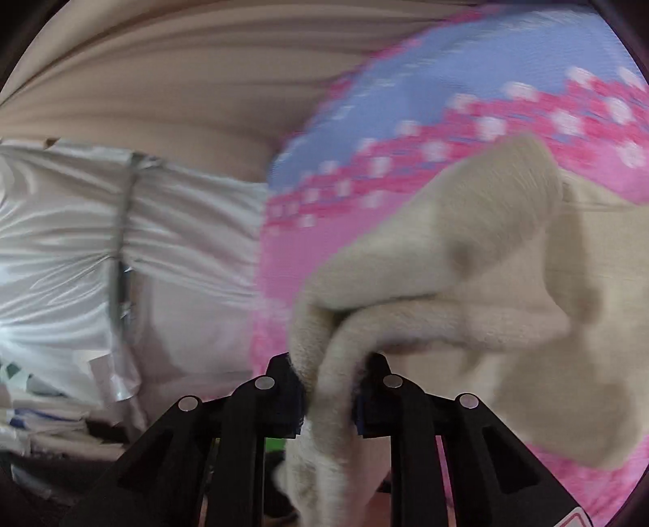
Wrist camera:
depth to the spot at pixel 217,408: 7.0cm
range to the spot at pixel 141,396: 50.8cm
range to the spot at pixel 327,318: 9.1cm
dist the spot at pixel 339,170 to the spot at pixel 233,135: 41.0cm
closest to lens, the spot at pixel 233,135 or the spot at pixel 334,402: The spot at pixel 334,402
